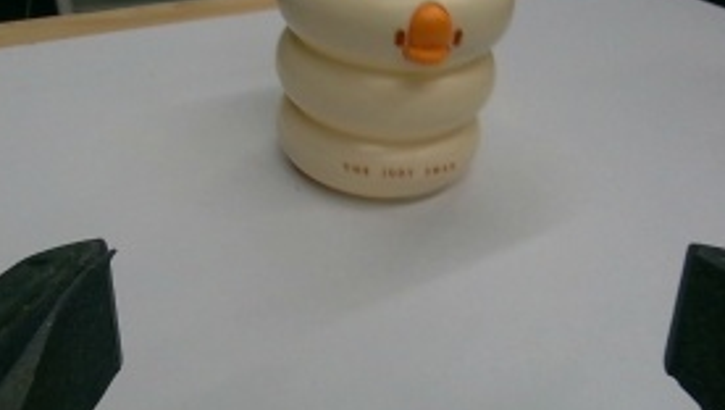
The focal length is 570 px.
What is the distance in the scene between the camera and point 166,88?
34.0cm

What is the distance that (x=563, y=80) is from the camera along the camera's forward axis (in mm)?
408

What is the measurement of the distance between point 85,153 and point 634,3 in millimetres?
515

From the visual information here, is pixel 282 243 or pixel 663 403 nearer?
pixel 663 403

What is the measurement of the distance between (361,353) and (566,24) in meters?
0.401

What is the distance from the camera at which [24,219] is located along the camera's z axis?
9.25 inches

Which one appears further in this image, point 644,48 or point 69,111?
point 644,48

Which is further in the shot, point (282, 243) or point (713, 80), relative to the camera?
point (713, 80)

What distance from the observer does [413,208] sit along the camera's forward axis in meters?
0.270

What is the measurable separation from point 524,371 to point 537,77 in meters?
0.258

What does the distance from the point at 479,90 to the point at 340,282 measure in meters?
0.103

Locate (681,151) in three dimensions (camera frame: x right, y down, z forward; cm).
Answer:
(18.8, -3.2, 34.7)

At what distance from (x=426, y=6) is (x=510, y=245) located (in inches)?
4.31

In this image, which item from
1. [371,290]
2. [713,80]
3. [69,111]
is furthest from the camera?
[713,80]

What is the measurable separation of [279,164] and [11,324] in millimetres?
230

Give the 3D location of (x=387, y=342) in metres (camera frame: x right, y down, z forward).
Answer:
(0.009, 0.051, 0.207)

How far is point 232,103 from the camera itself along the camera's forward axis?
33.4cm

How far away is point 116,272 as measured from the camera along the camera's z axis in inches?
8.56

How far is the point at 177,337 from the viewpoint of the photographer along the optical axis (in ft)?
0.645

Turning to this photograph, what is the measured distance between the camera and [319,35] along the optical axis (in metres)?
0.227

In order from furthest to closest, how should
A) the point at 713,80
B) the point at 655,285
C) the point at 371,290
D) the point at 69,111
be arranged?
the point at 713,80
the point at 69,111
the point at 655,285
the point at 371,290

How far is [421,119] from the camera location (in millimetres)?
241

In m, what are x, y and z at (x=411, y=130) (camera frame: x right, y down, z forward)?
(0.020, -0.031, 0.243)
